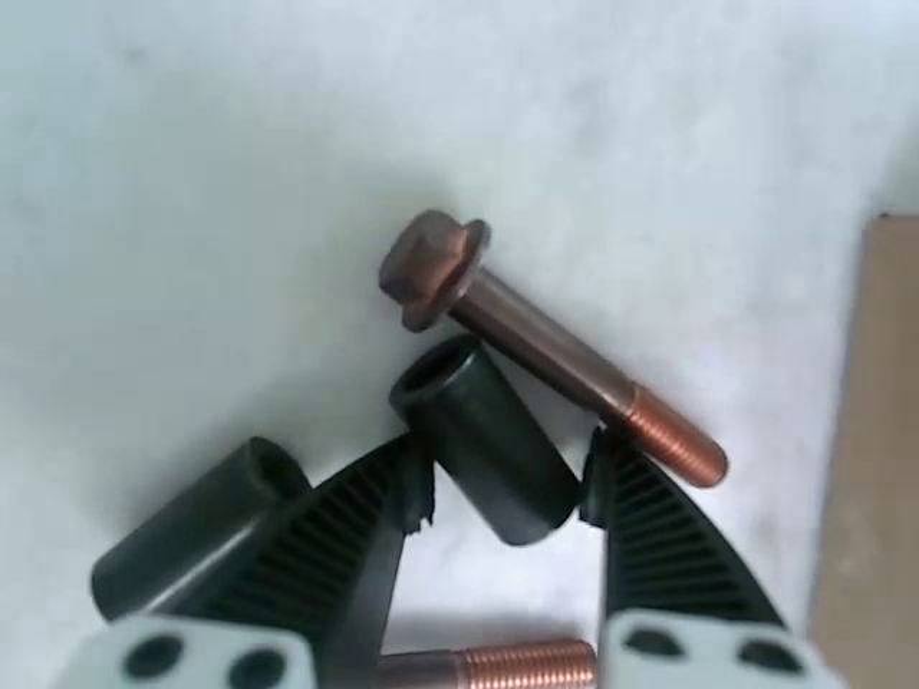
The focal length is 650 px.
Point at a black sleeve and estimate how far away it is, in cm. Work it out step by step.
Location: (487, 439)
Endpoints: (423, 356), (552, 532)
Size in pixels = √((552 − 423)² + (532 − 356)²) = 218 px
Actual size ≈ 3.8 cm
Distance = focal length × actual size ÷ size in pixels = 650 × 3.8 ÷ 218 = 11.3 cm
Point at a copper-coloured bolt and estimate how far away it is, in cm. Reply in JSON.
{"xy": [553, 349], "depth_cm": 11.1}
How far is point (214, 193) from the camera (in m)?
0.103
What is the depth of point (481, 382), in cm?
10.6
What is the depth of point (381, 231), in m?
0.108
